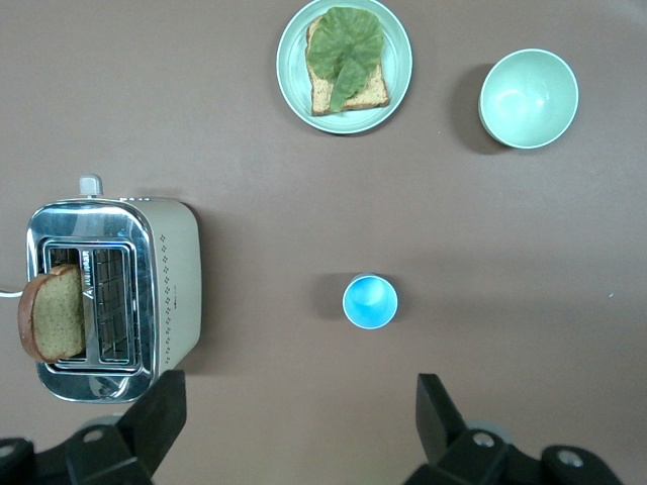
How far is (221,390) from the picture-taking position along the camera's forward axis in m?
0.663

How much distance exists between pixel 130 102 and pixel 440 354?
639mm

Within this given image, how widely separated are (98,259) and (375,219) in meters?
0.388

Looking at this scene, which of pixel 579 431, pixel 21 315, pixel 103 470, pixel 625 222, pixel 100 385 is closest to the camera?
pixel 103 470

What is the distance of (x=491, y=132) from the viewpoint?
0.560 metres

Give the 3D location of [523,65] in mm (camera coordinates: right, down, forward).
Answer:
(283, -262, 560)

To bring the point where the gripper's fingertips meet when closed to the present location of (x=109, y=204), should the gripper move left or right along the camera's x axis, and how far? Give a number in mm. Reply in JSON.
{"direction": "left", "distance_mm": 240}

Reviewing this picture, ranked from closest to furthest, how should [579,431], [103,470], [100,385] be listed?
[103,470], [100,385], [579,431]

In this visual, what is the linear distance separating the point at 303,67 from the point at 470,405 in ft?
1.998

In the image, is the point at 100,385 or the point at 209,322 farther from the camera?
the point at 209,322

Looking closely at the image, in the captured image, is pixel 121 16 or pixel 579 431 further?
pixel 579 431

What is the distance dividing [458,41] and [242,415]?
69.6cm

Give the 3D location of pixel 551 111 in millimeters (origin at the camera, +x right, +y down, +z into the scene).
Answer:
(330, -199, 571)

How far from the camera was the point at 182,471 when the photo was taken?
2.242 ft

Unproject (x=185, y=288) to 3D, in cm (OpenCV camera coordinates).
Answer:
(-19.9, 5.9, 55.1)

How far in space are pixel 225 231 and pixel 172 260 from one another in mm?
134

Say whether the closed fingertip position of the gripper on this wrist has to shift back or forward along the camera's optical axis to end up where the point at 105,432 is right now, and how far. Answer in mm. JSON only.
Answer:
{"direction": "back", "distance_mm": 56}

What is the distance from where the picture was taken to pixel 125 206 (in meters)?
0.452

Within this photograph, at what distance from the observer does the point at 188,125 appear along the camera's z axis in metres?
0.611

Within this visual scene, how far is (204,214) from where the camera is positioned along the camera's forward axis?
0.627 metres

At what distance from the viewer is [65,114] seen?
0.613 m

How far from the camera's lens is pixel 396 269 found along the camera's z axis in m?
0.631

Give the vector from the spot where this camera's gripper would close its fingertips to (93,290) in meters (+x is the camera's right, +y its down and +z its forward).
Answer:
(-0.269, -0.010, 0.301)

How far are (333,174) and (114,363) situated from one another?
0.396 meters

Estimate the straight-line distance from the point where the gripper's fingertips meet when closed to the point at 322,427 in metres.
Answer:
0.561

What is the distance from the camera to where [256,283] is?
0.639m
